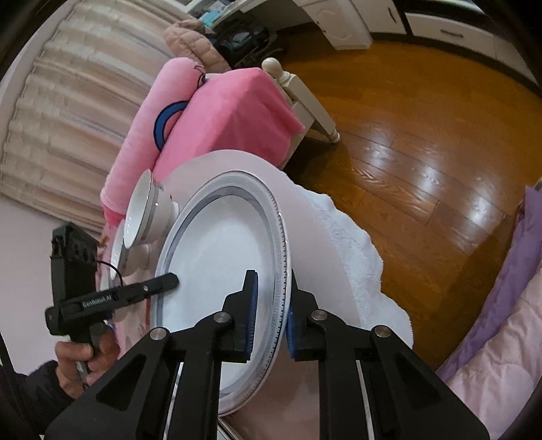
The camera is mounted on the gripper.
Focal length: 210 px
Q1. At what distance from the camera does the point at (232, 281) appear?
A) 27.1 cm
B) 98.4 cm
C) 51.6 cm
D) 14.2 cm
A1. D

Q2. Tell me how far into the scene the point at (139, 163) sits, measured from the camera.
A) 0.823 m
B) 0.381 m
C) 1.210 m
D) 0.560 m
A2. A

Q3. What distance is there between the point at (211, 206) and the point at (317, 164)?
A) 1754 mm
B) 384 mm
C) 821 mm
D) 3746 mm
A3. C

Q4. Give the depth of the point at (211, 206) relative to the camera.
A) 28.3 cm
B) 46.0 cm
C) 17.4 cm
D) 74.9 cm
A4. C

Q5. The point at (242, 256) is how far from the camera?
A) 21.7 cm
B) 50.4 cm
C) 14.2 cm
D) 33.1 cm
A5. C

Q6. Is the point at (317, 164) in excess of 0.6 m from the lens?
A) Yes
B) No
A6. A

